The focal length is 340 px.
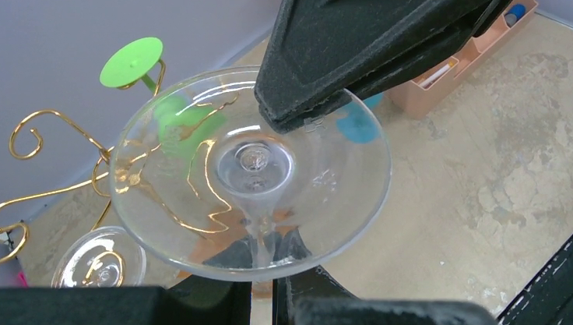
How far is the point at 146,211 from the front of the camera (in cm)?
7.0

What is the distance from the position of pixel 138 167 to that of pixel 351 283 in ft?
1.62

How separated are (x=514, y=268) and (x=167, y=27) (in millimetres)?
735

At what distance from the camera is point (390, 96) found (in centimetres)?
64.2

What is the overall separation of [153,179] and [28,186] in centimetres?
79.1

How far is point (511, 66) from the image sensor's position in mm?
633

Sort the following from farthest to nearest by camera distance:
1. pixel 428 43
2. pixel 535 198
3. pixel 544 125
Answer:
pixel 544 125 → pixel 535 198 → pixel 428 43

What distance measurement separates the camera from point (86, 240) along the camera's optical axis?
0.24 m

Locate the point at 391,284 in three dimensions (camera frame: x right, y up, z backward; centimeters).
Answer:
(16.0, -18.6, -50.1)

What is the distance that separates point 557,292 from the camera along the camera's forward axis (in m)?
0.45

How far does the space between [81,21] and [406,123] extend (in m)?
0.60

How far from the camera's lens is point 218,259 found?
0.07m

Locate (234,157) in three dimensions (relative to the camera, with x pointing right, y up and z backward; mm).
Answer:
(-13, 1, -84)

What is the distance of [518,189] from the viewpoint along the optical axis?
526 mm

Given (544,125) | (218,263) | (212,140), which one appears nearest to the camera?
(218,263)

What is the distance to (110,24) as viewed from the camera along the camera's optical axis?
1.971ft

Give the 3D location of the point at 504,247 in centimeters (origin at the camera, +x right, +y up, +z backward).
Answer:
(32.8, -12.8, -49.2)

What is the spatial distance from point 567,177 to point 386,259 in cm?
31.6

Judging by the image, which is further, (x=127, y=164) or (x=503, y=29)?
(x=503, y=29)

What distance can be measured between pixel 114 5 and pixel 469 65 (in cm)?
64.0

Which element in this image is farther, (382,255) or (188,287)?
(382,255)

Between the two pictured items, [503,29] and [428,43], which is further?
[503,29]

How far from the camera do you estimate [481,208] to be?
52.4 centimetres
